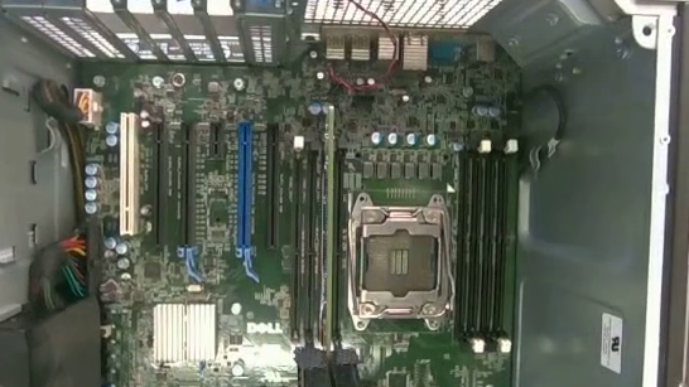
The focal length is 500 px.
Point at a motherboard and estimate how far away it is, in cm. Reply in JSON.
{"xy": [280, 209], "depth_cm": 36.8}
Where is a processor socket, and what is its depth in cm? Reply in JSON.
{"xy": [399, 248], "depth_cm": 37.2}
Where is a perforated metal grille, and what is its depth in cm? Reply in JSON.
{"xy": [404, 1], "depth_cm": 28.7}
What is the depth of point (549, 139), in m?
0.339
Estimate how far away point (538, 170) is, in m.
0.358
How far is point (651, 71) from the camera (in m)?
0.232
